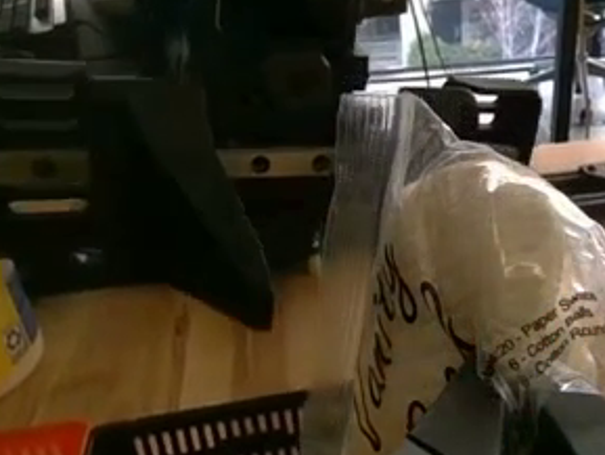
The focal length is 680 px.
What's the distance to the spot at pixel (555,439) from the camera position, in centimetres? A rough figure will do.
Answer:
7 cm
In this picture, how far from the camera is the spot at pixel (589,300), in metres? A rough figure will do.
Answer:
0.09 m
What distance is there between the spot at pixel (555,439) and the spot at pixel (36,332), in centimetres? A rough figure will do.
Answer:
49 cm
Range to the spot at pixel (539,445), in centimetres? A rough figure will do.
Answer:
8 cm
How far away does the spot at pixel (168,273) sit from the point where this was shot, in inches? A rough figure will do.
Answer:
7 in
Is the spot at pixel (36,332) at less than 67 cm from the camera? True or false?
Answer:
true
